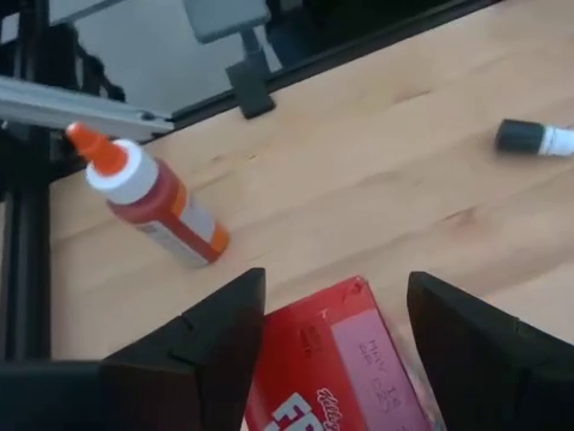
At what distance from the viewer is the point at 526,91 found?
254 millimetres

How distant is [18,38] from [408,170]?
39.5cm

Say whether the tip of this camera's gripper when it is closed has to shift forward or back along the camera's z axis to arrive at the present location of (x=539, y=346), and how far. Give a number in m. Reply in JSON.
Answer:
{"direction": "back", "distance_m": 0.047}

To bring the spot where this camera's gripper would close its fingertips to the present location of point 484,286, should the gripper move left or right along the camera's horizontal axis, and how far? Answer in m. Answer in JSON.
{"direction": "right", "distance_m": 0.092}

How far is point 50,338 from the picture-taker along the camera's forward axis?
0.844ft

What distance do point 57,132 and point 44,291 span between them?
12.2 cm

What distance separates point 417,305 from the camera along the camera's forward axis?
9.6 centimetres

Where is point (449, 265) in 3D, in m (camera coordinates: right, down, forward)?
(0.093, 0.028, 0.216)

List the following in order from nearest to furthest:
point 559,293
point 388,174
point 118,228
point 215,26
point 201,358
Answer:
point 201,358
point 559,293
point 388,174
point 118,228
point 215,26

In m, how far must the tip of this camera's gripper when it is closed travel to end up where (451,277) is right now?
0.131

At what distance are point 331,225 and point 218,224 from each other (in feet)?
0.234

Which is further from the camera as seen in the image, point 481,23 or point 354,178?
point 481,23

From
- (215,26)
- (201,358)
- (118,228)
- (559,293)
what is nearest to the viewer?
(201,358)

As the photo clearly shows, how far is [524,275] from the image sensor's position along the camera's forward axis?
0.669ft

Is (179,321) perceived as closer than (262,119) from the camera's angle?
Yes

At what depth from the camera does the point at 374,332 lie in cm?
9.4

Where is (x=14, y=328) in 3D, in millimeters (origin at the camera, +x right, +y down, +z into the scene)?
(-170, 71, 251)

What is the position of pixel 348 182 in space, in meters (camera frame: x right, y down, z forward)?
(0.041, -0.022, 0.256)

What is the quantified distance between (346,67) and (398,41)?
0.047 metres

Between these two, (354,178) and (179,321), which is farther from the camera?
(354,178)

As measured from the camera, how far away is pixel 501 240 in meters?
0.215

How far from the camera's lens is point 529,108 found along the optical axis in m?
0.247

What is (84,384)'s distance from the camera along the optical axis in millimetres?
35

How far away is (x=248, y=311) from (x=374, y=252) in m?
0.158

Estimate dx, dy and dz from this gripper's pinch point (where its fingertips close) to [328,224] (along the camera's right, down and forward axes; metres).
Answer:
(0.010, -0.013, 0.138)

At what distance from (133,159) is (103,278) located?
0.125m

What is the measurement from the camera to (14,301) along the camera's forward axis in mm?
259
